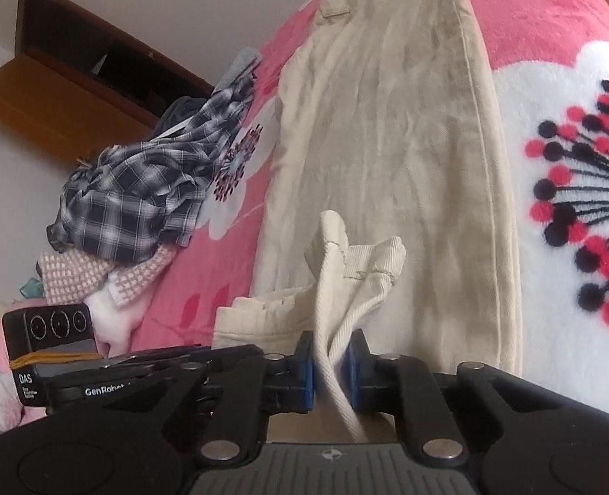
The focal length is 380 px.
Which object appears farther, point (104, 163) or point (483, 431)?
point (104, 163)

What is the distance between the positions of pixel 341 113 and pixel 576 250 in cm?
22.5

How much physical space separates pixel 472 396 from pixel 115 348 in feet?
2.185

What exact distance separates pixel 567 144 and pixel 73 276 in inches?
26.61

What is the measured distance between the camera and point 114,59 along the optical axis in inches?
86.91

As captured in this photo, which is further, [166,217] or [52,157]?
[52,157]

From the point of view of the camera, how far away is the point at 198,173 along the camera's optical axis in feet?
2.018

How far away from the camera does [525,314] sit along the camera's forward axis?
0.122 meters

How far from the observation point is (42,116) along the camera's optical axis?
6.610 ft

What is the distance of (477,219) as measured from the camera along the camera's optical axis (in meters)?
0.150

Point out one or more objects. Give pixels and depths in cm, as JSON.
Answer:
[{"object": "crumpled dark checked shirt", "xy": [140, 194], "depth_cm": 56.6}]

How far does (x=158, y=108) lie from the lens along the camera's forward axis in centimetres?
271.0

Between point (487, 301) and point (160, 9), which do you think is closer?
point (487, 301)

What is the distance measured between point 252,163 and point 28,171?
2.601m

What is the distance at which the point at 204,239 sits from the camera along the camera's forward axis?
1.726 feet

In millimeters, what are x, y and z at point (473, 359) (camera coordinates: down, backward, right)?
(42, -127, 62)

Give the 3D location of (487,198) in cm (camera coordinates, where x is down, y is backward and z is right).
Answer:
(-2.1, -14.9, 7.8)

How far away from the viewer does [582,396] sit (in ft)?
0.314
